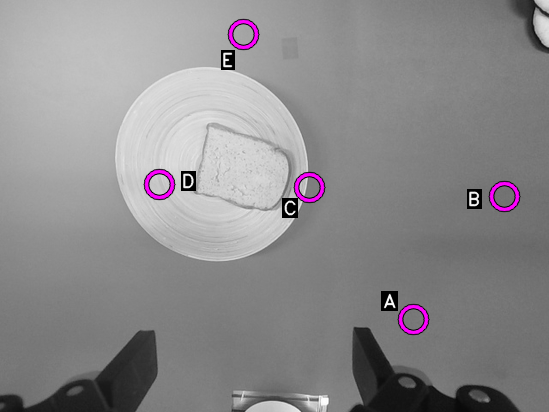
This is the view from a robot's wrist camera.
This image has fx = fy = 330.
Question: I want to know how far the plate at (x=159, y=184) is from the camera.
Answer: 549 mm

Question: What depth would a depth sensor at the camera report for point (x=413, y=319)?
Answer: 608 mm

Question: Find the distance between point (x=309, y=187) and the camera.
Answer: 556 mm

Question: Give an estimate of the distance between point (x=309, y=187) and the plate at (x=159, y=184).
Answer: 249 mm

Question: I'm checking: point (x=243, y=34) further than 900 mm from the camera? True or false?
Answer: false

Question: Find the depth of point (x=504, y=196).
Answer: 544 mm

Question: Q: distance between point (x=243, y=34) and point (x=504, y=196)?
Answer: 493 mm

